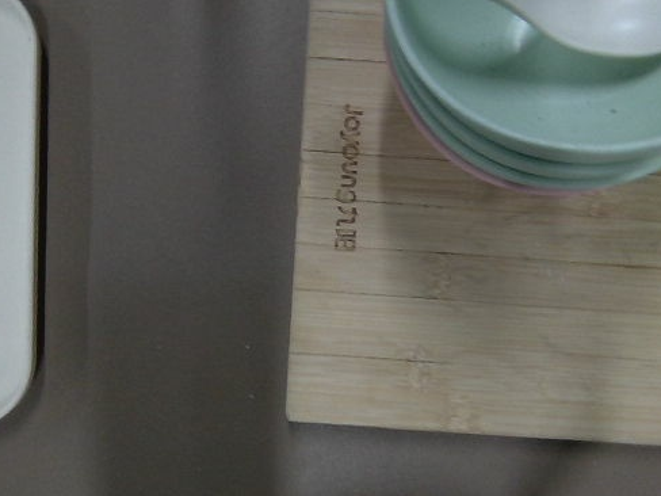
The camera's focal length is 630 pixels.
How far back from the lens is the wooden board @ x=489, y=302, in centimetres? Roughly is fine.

Close to 29 centimetres.

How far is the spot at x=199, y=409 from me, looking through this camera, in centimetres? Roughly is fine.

Roughly 31 centimetres.

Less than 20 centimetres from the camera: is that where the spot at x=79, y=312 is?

Nope

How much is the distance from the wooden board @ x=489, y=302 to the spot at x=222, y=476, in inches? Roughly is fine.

They're about 6 inches apart.

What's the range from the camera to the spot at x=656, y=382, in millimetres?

Close to 289 millimetres.

